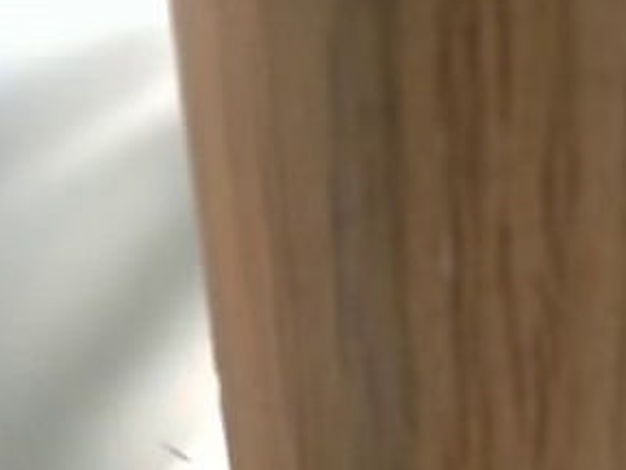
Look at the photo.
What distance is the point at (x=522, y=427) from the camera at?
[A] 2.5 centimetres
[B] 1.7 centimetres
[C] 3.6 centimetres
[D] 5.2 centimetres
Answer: [D]
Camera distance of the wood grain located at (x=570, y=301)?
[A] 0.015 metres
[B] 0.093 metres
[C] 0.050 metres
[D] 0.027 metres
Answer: [C]
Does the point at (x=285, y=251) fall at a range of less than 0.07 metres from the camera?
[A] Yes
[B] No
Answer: [A]
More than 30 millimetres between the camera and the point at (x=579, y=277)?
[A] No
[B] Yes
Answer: [B]
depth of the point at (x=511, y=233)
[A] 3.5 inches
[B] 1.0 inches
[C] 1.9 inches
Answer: [C]
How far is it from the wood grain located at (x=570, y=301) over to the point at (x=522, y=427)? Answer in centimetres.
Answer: 0.9 centimetres
